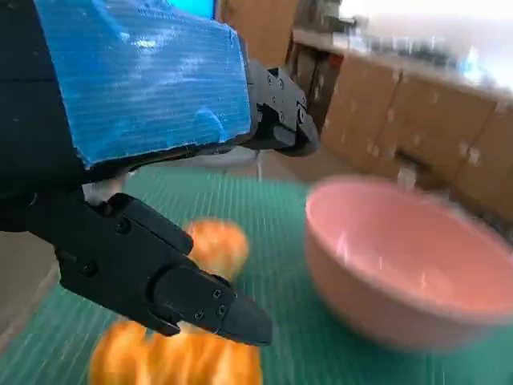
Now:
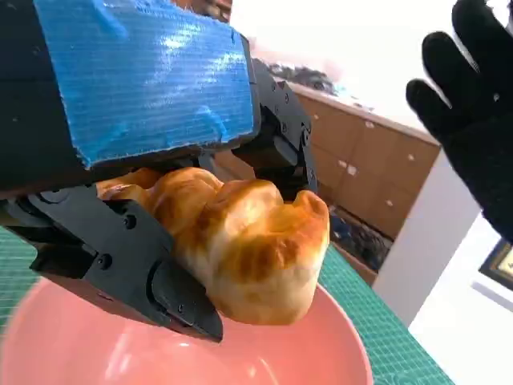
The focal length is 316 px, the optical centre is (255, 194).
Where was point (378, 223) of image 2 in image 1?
[500, 216]
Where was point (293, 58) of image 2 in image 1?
[413, 34]
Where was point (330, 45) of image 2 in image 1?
[461, 17]
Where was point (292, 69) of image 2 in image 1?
[411, 47]
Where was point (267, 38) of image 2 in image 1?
[384, 13]
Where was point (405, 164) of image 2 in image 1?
out of view
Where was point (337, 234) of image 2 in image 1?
hidden
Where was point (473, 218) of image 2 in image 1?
out of view
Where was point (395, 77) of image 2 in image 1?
out of view
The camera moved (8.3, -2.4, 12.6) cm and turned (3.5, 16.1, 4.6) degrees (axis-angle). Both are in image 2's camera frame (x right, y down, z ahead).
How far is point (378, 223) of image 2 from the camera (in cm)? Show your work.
Same point in image 1: (500, 216)
Lens distortion: small
With the camera's turn undone = (500, 216) rotated by (-3.5, -16.1, -4.6) degrees = (383, 217)
Shift in y = 217 − 223 = -6 px, too small to triangulate
Depth by eye ≈ 164.4 cm
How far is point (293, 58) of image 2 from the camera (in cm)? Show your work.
Same point in image 1: (413, 34)
Lens distortion: small
With the camera's turn undone = (413, 34) rotated by (-3.5, -16.1, -4.6) degrees = (300, 62)
Shift in x = 300 − 293 = 7 px, too small to triangulate
Depth by eye ≈ 248.6 cm
